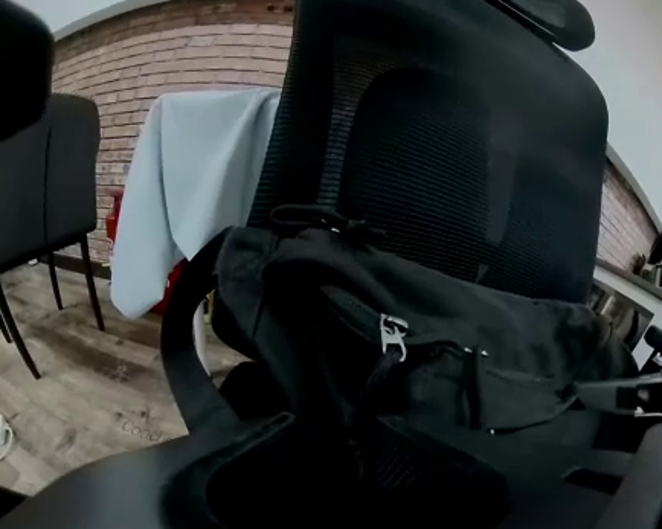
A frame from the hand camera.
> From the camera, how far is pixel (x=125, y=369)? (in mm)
~538 mm
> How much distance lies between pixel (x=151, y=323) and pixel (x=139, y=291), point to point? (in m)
~0.59 m
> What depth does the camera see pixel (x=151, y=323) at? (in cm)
~77 cm
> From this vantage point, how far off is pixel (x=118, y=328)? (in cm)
~69 cm
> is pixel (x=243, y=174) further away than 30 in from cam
no
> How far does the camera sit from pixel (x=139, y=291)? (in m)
~0.35 m
